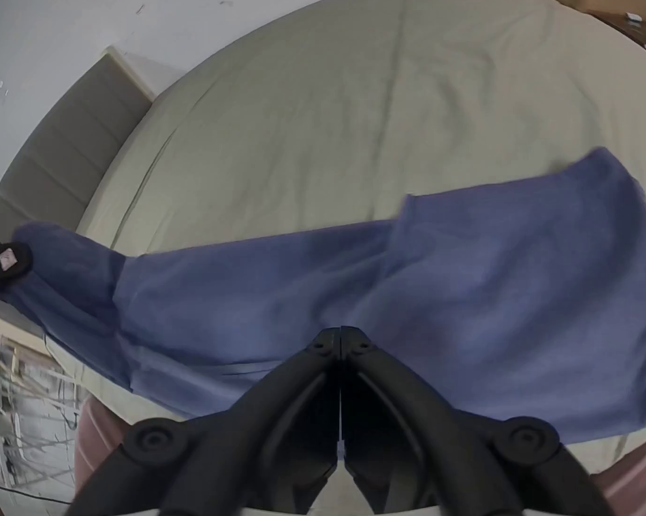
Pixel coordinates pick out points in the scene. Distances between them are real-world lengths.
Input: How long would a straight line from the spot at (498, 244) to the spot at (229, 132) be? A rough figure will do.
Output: approximately 382 millimetres
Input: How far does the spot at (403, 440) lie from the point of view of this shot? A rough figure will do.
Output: approximately 57 millimetres
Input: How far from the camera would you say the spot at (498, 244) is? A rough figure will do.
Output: approximately 135 millimetres
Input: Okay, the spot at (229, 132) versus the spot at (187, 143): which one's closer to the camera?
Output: the spot at (229, 132)
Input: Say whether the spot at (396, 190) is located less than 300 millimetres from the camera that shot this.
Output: yes
